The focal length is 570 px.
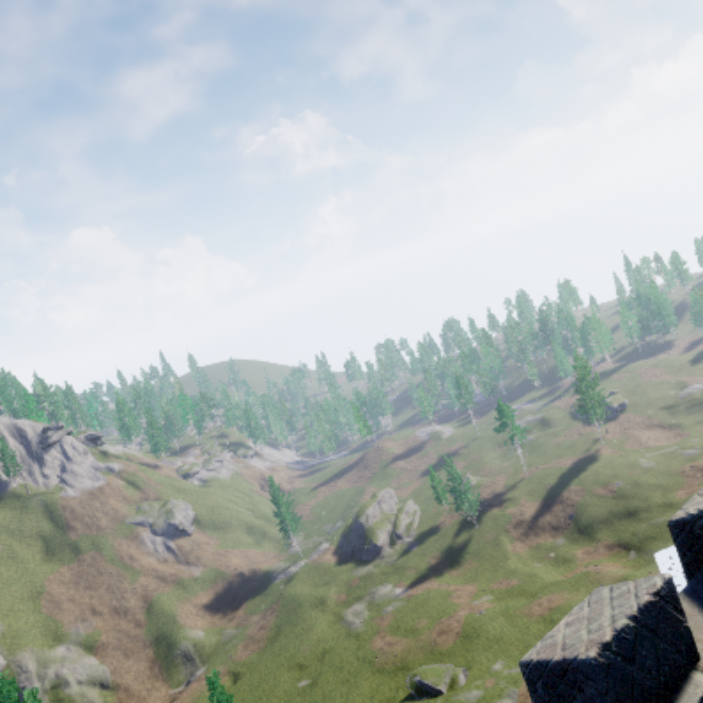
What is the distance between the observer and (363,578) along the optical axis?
76751 millimetres

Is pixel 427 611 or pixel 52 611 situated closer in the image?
pixel 427 611

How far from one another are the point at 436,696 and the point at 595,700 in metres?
48.4

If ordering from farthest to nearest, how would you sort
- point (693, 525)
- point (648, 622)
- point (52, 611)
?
point (52, 611) → point (693, 525) → point (648, 622)

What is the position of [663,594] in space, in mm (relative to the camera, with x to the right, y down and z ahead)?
(3124, 2382, 5506)

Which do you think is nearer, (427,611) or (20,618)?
(427,611)

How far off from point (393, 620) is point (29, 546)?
54.9 meters

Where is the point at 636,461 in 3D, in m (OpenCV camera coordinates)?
(40.09, 15.10, 75.87)

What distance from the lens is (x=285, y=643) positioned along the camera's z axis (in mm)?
69495

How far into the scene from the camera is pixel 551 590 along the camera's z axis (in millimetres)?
57721

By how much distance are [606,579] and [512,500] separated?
80.5 feet

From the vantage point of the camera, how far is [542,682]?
5.88m

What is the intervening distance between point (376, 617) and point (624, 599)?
66207 millimetres

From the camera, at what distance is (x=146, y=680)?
75.1 metres

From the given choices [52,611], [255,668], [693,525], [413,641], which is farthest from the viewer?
[52,611]

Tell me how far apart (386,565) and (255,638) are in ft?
57.0

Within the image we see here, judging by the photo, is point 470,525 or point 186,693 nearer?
point 186,693

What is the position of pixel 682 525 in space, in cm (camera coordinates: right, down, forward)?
(434, 224, 709)

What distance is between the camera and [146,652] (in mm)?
77996

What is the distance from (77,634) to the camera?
79663mm

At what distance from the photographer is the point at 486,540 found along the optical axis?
2902 inches

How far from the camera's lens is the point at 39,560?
88298 mm

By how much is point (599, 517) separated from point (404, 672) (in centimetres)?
3017
